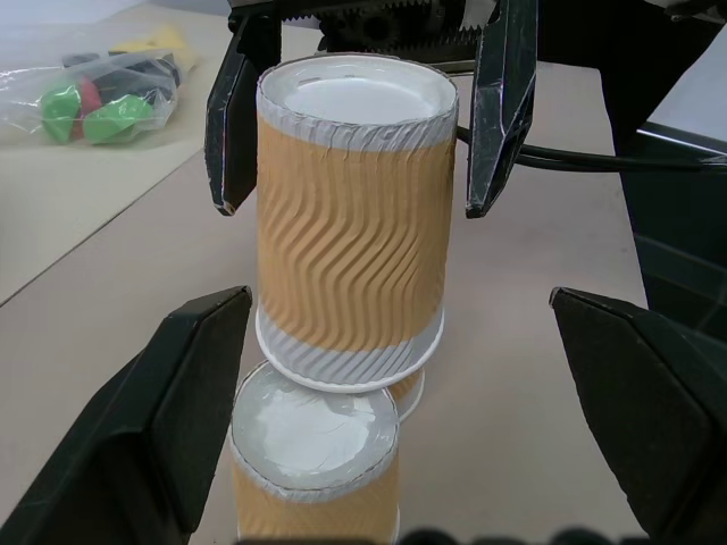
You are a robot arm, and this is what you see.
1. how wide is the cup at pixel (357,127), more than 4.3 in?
no
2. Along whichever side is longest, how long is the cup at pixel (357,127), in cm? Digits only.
9.3
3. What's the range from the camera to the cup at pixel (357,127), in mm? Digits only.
92
